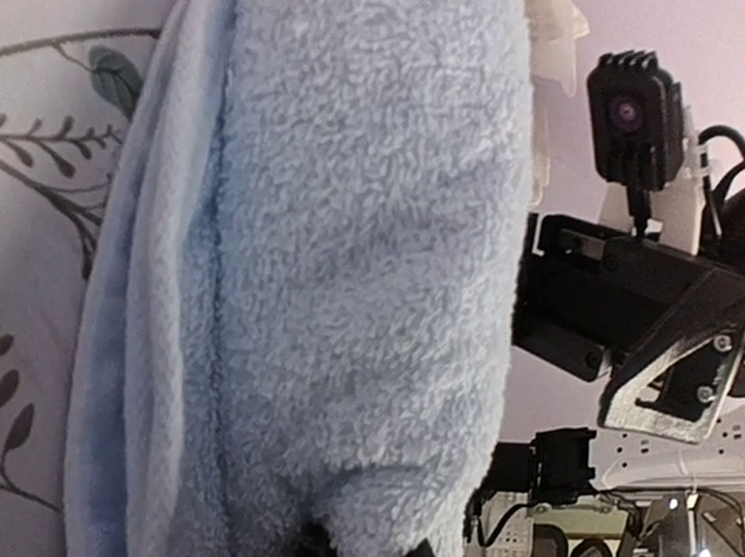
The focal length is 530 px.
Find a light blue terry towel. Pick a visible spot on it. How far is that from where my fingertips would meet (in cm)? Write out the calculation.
Where the fingertips would meet: pixel (364, 545), depth ≈ 9.4 cm
Light blue terry towel: pixel (293, 362), depth ≈ 7.9 cm
Ahead = object depth - fingertip depth = 7.9 - 9.4 = -1.5 cm
Right of the fingertips ≈ -1.1 cm
Down from the fingertips ≈ -3.9 cm
Straight-line distance = √(ahead² + right² + down²) = √((-1.5)² + (-1.1)² + (-3.9)²) = 4.3 cm
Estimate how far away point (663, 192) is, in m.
0.211
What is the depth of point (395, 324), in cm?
7.8
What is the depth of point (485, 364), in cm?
8.0
